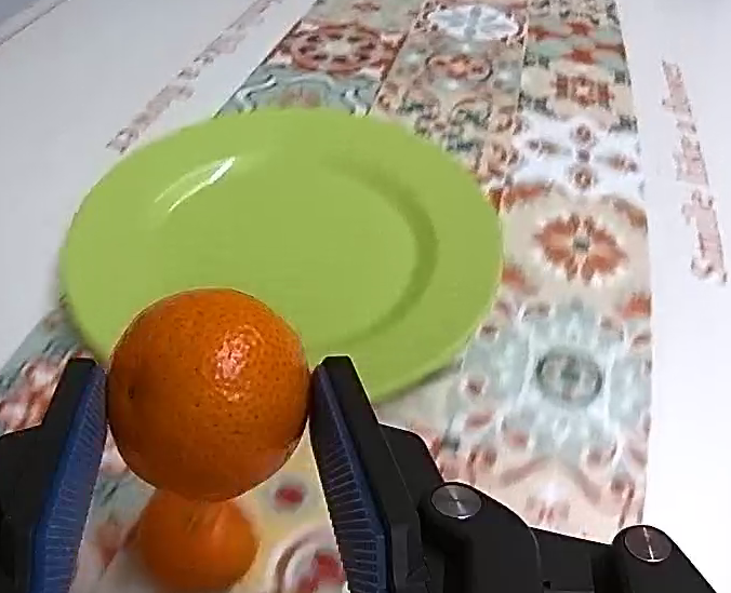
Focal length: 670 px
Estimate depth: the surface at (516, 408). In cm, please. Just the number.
29
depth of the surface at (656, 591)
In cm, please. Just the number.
7
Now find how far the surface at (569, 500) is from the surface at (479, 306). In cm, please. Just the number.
10
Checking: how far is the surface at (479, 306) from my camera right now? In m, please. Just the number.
0.30
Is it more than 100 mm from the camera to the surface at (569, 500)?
yes
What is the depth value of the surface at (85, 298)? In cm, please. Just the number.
29
